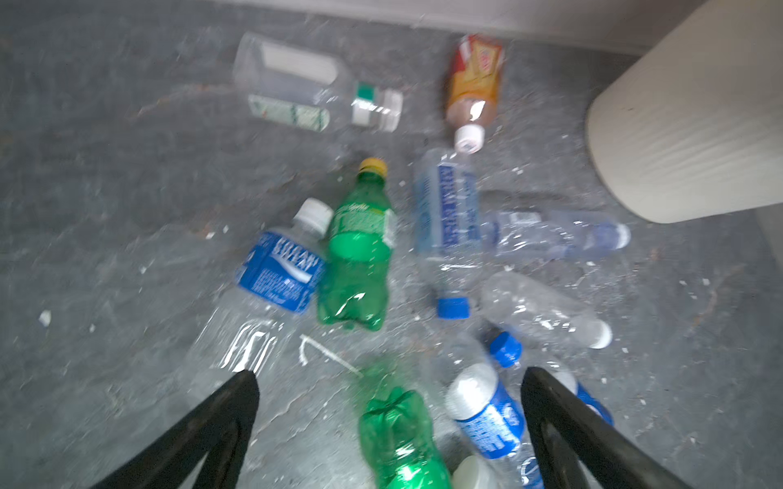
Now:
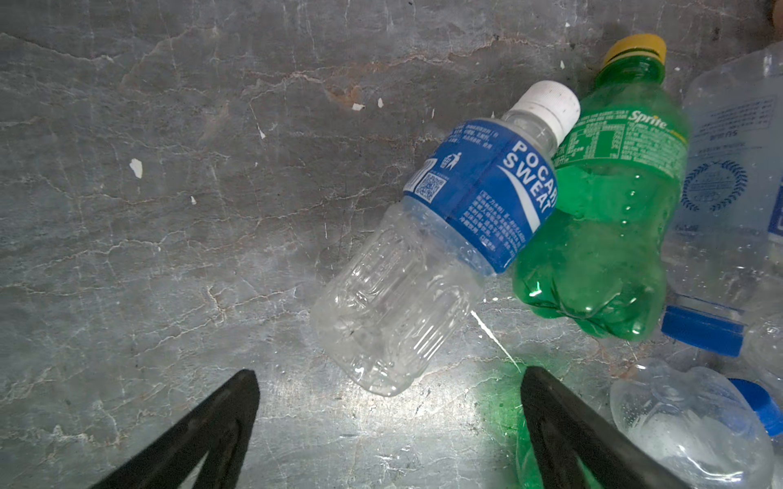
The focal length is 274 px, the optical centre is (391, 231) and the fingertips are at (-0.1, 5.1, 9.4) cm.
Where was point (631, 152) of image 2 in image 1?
[350, 225]
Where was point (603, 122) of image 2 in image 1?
[341, 212]
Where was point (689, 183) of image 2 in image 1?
[421, 224]
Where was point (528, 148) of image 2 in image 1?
[287, 240]
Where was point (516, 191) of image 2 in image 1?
[281, 264]
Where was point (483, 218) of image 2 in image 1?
[267, 283]
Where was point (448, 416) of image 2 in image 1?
[315, 428]
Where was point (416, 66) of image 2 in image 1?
[246, 202]
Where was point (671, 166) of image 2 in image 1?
[372, 227]
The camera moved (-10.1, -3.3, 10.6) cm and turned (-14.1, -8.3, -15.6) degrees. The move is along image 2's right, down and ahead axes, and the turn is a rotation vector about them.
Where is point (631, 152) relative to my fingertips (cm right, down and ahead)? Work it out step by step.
Same point in image 1: (350, 225)
Lens distortion: small
With the camera's turn undone = (350, 225) rotated by (14.1, 8.3, 15.6) degrees = (401, 151)
Disparity in x = 401 - 631 = -230 px
Pixels from centre = 401 - 391 = 10 px
Depth = (focal length * move right - pixels from centre * move ahead) / disparity = (274 * (-10.1) - 10 * 10.6) / (-230) = (-2767.4 - 106) / (-230) = -2873.4 / (-230) = 12.5 cm
Right of the camera ~ 11.0 cm
Down from the camera ~ -3.4 cm
From the fingertips = (right, down, depth) - fingertips = (11.0, -3.4, 12.5) - (-0.1, 5.1, 9.4) = (11.1, -8.5, 3.1) cm
Would the fingertips close on that exact spot? no
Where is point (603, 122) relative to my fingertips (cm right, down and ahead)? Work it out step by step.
Same point in image 1: (341, 212)
Lens distortion: small
With the camera's turn undone = (341, 212) rotated by (14.1, 8.3, 15.6) degrees = (396, 135)
Disparity in x = 396 - 603 = -207 px
Pixels from centre = 396 - 391 = 5 px
Depth = (focal length * move right - pixels from centre * move ahead) / disparity = (274 * (-10.1) - 5 * 10.6) / (-207) = (-2767.4 - 53) / (-207) = -2820.4 / (-207) = 13.6 cm
Right of the camera ~ 10.5 cm
Down from the camera ~ -5.1 cm
From the fingertips = (right, down, depth) - fingertips = (10.5, -5.1, 13.6) - (-0.1, 5.1, 9.4) = (10.6, -10.2, 4.2) cm
Would the fingertips close on that exact spot? no
